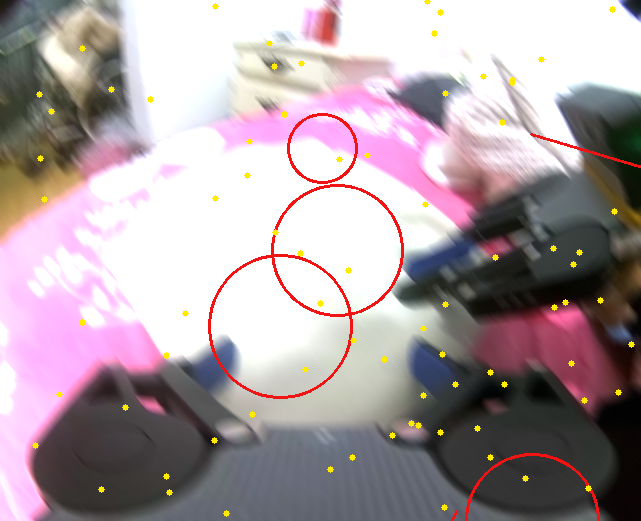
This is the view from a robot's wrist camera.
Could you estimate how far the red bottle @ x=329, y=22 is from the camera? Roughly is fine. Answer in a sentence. The distance from the camera to the red bottle @ x=329, y=22 comes out to 80 cm.
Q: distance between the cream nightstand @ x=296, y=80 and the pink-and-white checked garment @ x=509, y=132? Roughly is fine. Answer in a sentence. The distance of the cream nightstand @ x=296, y=80 from the pink-and-white checked garment @ x=509, y=132 is about 89 cm.
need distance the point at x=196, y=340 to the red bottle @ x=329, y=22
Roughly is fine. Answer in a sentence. As the crow flies, the point at x=196, y=340 to the red bottle @ x=329, y=22 is 115 cm.
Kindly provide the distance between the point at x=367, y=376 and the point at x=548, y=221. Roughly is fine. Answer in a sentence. The segment joining the point at x=367, y=376 and the point at x=548, y=221 has a length of 14 cm.
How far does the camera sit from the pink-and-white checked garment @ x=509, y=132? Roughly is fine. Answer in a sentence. The camera depth at the pink-and-white checked garment @ x=509, y=132 is 27 cm.
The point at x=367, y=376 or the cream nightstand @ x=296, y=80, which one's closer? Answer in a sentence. Depth-wise, of the cream nightstand @ x=296, y=80 and the point at x=367, y=376, the nearer is the point at x=367, y=376.
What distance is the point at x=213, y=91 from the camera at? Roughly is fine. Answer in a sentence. Measured from the camera, the point at x=213, y=91 is 118 cm away.
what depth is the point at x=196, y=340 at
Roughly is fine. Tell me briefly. The point at x=196, y=340 is at a depth of 15 cm.
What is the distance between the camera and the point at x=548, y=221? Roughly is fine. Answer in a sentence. In this image, the depth of the point at x=548, y=221 is roughly 13 cm.
